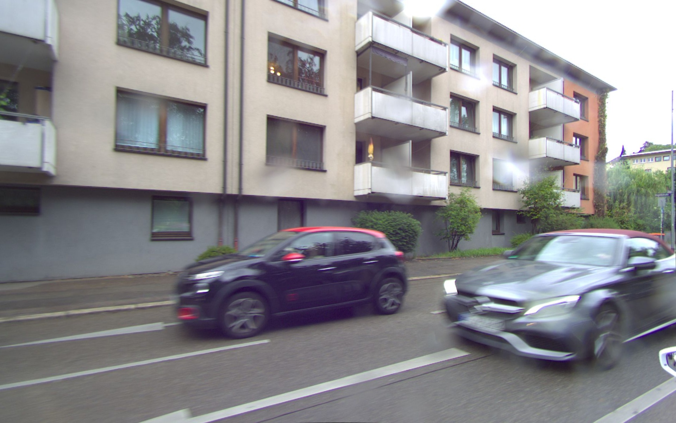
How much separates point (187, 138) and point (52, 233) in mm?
4202

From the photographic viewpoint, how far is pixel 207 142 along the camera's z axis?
10.6 m

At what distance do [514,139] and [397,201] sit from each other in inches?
373

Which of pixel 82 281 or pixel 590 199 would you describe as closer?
pixel 82 281

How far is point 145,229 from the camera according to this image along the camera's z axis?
33.0ft

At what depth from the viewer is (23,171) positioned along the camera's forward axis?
8279mm

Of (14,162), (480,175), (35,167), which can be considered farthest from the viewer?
(480,175)

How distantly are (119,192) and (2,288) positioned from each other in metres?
3.25

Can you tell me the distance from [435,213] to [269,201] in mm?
8169

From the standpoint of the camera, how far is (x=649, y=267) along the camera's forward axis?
14.7 feet

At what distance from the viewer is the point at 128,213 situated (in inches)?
386

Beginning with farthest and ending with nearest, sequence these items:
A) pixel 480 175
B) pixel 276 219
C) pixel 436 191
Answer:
pixel 480 175 > pixel 436 191 > pixel 276 219

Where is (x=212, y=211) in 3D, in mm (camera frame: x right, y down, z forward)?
(-4094, -80, 11090)

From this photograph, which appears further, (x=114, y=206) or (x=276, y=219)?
(x=276, y=219)

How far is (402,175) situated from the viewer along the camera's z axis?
45.7ft

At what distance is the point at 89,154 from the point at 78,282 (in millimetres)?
3141

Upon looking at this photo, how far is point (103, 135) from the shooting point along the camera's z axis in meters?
9.17

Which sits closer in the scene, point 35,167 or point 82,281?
point 35,167

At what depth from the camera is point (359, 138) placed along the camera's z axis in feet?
50.1

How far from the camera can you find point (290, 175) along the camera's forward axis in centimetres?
1224

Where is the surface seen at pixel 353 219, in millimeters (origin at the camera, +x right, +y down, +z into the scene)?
(514, 214, 13959)

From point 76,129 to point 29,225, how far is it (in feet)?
8.38

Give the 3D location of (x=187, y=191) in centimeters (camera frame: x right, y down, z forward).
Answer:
(-471, -68, 1069)
